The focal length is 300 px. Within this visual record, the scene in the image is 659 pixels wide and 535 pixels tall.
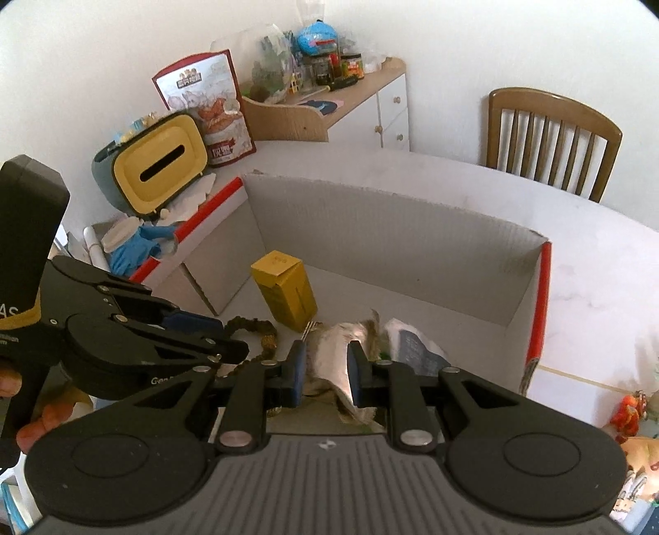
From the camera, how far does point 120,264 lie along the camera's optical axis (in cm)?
37.9

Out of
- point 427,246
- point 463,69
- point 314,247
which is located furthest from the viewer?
point 463,69

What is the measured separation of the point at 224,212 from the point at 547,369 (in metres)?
0.33

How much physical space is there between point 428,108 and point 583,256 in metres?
0.88

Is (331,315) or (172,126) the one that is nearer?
(331,315)

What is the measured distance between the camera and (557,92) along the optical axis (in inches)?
24.92

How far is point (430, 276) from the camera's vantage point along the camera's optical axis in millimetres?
254

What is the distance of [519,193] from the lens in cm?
36.5

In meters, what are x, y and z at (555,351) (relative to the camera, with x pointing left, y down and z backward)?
(-0.211, 0.071, -0.217)

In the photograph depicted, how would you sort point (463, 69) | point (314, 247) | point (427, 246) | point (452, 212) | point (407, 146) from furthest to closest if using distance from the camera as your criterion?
point (407, 146)
point (463, 69)
point (314, 247)
point (427, 246)
point (452, 212)

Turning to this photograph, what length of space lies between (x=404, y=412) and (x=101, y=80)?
0.73 m

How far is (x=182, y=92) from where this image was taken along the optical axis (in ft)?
1.51

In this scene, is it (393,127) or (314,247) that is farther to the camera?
(393,127)

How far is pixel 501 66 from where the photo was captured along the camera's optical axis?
2.251ft

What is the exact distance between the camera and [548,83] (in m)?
0.63

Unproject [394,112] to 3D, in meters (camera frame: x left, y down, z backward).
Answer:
(-0.222, -0.507, -0.860)

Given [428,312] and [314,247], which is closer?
[428,312]

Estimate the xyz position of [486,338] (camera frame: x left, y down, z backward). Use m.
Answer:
(-0.141, 0.056, -0.239)

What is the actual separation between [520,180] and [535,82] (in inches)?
25.54

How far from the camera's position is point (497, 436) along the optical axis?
2.00 inches

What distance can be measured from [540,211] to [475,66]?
28.84 inches

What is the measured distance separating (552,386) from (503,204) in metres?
0.25

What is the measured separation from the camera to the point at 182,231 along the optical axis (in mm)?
248
